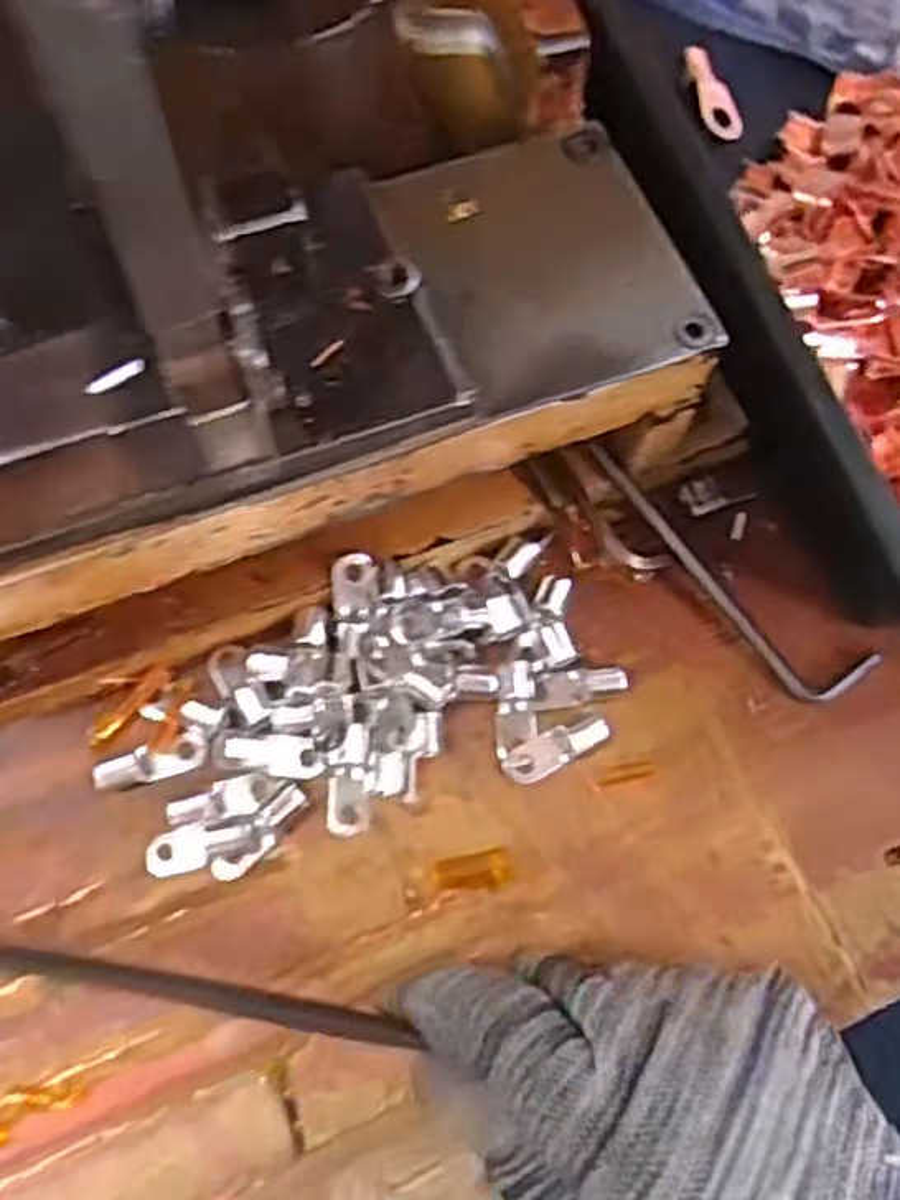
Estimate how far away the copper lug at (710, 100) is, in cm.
38.9
